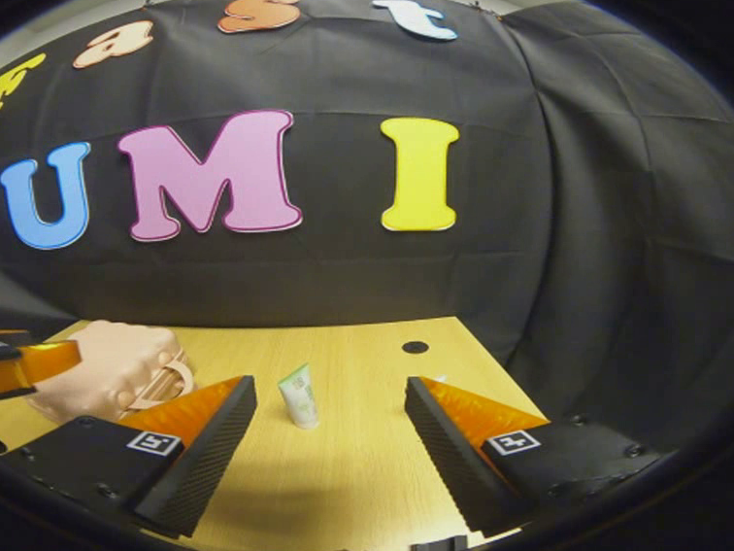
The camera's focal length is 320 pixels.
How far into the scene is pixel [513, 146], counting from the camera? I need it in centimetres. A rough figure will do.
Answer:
The camera is 67 centimetres from pixel [513, 146].
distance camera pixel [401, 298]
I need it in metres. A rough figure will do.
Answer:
About 0.74 metres.
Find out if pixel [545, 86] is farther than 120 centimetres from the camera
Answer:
no
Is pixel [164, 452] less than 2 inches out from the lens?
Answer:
no
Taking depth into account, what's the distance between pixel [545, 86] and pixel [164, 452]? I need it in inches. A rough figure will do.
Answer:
My estimate is 42 inches.
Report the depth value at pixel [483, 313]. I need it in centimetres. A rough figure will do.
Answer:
Its depth is about 82 centimetres.
